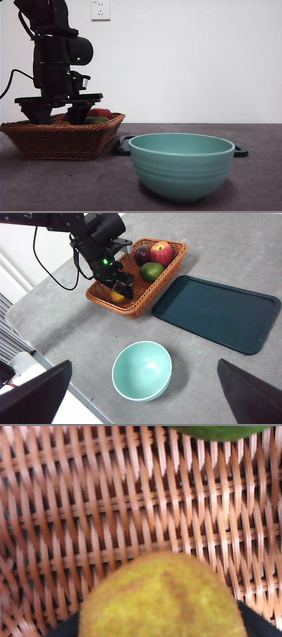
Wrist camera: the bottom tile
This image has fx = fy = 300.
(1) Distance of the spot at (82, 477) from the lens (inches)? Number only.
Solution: 4.8
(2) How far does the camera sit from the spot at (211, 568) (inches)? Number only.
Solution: 4.0
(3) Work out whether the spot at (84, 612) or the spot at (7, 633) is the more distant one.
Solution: spot at (7, 633)
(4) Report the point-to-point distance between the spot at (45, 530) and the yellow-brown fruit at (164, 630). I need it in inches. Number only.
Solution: 2.8
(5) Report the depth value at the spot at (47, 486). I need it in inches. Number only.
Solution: 4.9
